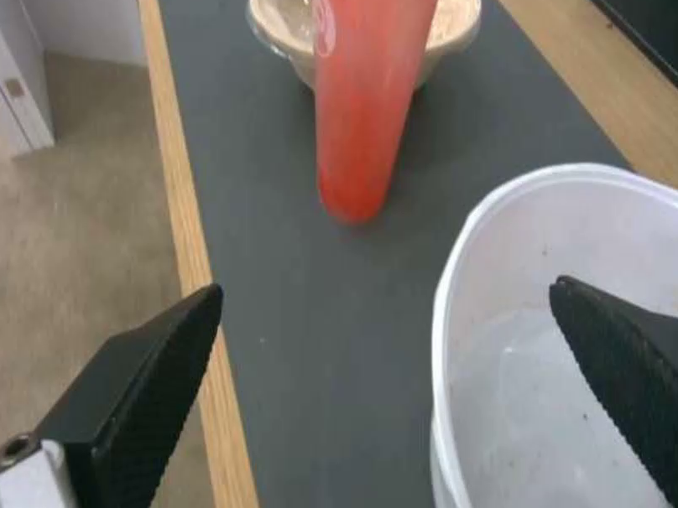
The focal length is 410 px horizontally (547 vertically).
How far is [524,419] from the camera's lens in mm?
270

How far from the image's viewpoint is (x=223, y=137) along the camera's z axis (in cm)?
35.6

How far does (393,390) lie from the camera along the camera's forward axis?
0.884ft

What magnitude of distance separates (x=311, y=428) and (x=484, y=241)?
0.446ft

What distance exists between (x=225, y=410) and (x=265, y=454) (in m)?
0.034

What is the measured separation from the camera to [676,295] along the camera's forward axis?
0.847 feet

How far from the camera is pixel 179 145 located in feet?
1.141

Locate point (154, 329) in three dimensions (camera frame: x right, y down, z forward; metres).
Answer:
(-0.043, 0.013, 0.096)

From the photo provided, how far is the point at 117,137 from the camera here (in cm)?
131.9

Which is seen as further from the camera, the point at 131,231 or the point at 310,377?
the point at 131,231

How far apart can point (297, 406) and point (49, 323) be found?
3.463 feet

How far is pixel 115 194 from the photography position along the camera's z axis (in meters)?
1.228

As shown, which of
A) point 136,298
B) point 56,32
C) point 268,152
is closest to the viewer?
point 268,152

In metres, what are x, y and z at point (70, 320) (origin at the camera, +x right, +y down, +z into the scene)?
(-0.681, 0.128, 1.052)

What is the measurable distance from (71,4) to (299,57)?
1449 mm

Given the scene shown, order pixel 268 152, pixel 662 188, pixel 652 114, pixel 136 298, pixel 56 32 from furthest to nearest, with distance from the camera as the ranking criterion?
pixel 56 32
pixel 136 298
pixel 652 114
pixel 268 152
pixel 662 188

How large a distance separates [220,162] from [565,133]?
33.6 cm

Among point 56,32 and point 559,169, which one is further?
point 56,32

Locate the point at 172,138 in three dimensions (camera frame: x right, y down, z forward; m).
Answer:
(-0.141, -0.073, 0.350)

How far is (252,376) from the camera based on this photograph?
26.6 cm

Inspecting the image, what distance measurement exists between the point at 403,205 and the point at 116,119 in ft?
4.321

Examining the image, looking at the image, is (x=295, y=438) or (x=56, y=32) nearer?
(x=295, y=438)

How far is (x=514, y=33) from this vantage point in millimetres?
475
